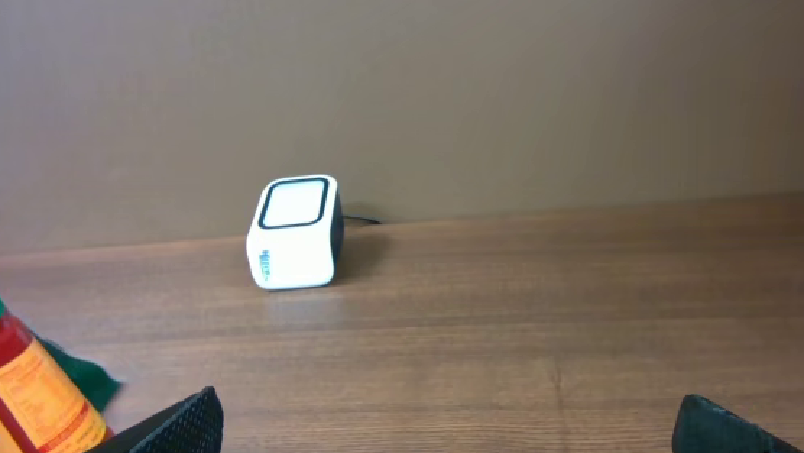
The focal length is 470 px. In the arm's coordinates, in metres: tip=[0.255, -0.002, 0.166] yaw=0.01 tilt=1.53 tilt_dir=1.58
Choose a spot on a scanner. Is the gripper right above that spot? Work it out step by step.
Scanner: at (298, 233)
Spot straight below the gripper: below the image
Gap right in the image ≈ -0.168 m
Gap up in the image ≈ 0.371 m
Image right, in the arm's axes = (cos(yaw), sin(yaw)) = (cos(0.01), sin(0.01)) = (1.000, 0.010)
Image up, in the arm's axes = (-sin(yaw), cos(yaw)) = (-0.010, 1.000)
Move = gap right × image right + gap up × image up = -0.168 × (1.000, 0.010) + 0.371 × (-0.010, 1.000) = (-0.172, 0.369) m
Target = tip + move = (0.255, -0.002) + (-0.172, 0.369) = (0.083, 0.367) m
Distance to move = √((-0.172)² + 0.369²) = 0.407 m
Lined up (within 0.02 m)? 0.407 ≥ 0.02, so no
